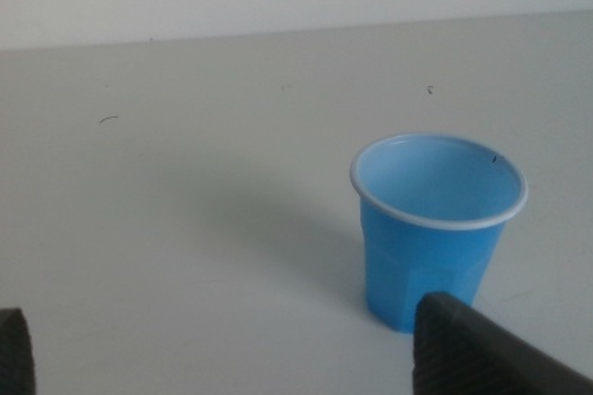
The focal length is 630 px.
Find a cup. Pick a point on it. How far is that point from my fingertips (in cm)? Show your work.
Where the fingertips would meet: pixel (228, 349), depth ≈ 11.9 cm
Cup: pixel (439, 186), depth ≈ 31.6 cm
Ahead = object depth − fingertip depth = 31.6 − 11.9 = 19.7 cm
Right of the fingertips ≈ 11.3 cm
Down from the fingertips ≈ -3.1 cm
Distance = √(ahead² + right² + down²) = √(19.7² + 11.3² + (-3.1)²) = 22.9 cm
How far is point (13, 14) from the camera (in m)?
0.614
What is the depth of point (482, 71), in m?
0.543
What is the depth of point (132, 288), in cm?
34.2
